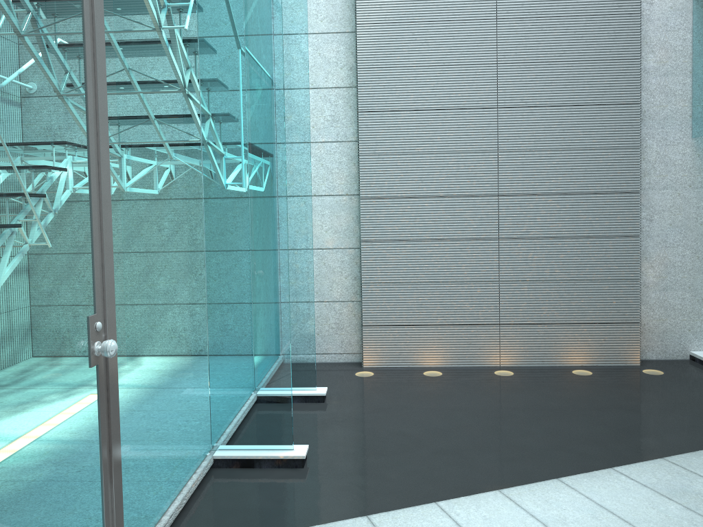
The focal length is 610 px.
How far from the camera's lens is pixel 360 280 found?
4616 mm

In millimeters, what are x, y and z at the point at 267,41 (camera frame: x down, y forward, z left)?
(-888, 2687, 371)

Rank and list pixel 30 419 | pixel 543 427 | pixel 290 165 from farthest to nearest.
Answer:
pixel 290 165, pixel 543 427, pixel 30 419

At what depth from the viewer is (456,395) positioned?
12.3 ft

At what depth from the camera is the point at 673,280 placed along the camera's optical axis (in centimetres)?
450

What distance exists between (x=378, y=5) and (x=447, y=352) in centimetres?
254

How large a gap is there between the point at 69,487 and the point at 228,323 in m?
1.24

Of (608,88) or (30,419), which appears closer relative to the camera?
(30,419)

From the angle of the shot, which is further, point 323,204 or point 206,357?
point 323,204

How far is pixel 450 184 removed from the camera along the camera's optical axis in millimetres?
4372

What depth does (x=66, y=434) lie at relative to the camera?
1.55 meters

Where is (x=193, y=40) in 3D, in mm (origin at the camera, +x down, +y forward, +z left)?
(-876, 2643, 684)

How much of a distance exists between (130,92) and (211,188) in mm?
804

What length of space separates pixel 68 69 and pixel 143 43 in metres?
0.54

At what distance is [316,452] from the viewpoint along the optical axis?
2.89 m

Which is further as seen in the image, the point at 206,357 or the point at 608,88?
the point at 608,88

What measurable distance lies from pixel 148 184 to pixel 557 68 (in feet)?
10.6

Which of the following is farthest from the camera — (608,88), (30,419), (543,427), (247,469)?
(608,88)

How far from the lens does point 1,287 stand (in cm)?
129

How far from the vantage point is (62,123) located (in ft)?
5.09

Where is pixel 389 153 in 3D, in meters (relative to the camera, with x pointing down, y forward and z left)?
(-0.64, 4.39, -0.27)

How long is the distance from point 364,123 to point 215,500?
2784mm

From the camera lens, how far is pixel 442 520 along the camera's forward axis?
6.93 feet
